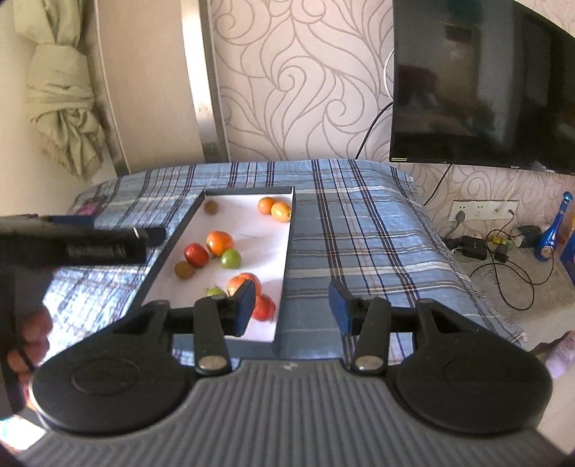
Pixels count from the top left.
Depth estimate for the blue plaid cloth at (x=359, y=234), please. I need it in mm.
roughly 409 mm

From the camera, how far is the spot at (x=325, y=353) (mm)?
roughly 244 mm

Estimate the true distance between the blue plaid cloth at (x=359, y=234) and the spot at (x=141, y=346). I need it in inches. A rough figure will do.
roughly 15 in

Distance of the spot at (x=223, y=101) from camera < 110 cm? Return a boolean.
true

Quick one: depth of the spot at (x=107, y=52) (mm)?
roughly 512 mm

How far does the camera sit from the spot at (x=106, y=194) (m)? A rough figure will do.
roughly 0.60 m

